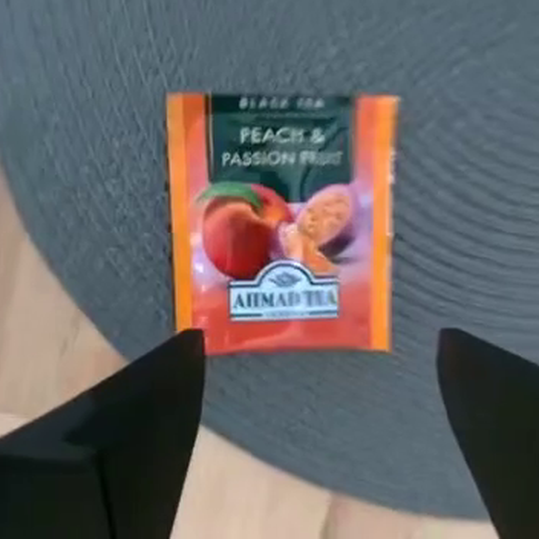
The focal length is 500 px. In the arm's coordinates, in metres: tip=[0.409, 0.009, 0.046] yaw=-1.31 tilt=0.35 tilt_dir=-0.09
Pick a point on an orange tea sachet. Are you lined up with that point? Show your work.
Orange tea sachet: pixel (280, 158)
Going straight down, the gripper lands at: (296, 327)
Error right in the picture ≈ -0.005 m
Error up in the picture ≈ 0.051 m
Picture right, in the arm's axes = (cos(yaw), sin(yaw)) = (cos(-1.31), sin(-1.31)) = (0.258, -0.966)
Picture up, in the arm's axes = (-sin(yaw), cos(yaw)) = (0.966, 0.258)
Move = error right * picture right + error up * picture up = -0.005 * (0.258, -0.966) + 0.051 * (0.966, 0.258) = (0.048, 0.018) m
Target = tip + move = (0.409, 0.009) + (0.048, 0.018) = (0.457, 0.027) m
Distance to move = sqrt(0.048^2 + 0.018^2) = 0.051 m
Lined up (within 0.02 m)? 0.051 >= 0.02, so no
